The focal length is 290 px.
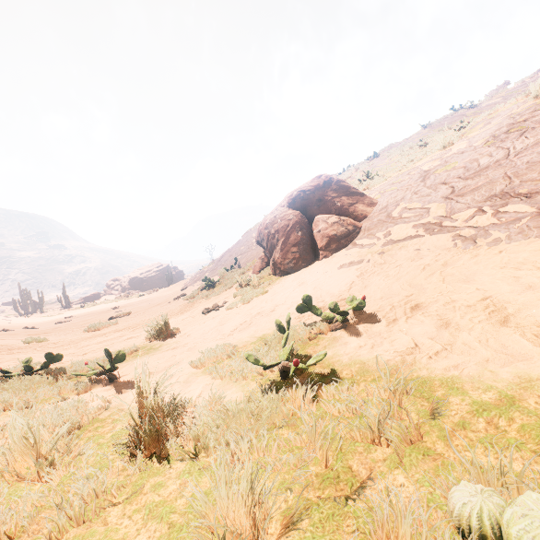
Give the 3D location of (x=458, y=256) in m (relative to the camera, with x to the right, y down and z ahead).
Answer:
(2.83, -0.20, 4.47)

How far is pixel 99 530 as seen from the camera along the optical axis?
4.45 feet

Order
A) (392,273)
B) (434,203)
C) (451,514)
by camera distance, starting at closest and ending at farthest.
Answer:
1. (451,514)
2. (392,273)
3. (434,203)

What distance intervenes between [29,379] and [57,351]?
2.88 m

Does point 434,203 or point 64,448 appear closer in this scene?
point 64,448

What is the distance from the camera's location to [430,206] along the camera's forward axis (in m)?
6.59

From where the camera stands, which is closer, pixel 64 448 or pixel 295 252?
pixel 64 448

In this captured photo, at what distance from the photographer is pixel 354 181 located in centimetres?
1444

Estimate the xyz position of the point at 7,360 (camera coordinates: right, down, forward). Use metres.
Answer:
(-4.79, 1.66, 5.33)

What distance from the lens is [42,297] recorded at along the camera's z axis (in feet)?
145

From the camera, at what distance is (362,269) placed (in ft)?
18.7

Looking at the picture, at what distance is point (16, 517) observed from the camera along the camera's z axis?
4.51ft

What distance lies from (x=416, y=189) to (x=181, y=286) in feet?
69.0

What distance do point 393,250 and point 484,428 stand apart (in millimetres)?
4755

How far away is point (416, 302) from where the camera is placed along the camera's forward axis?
11.5 ft

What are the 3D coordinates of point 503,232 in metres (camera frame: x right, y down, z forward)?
(3.53, -0.57, 4.50)

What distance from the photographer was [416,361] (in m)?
2.32

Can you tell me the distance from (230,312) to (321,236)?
3217 mm

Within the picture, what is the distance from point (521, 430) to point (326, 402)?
0.96 m

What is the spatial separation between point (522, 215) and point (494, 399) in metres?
4.22

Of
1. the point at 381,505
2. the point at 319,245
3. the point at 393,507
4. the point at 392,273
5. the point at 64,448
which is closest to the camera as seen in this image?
the point at 393,507

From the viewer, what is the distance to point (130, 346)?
18.5ft

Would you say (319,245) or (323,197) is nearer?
(319,245)
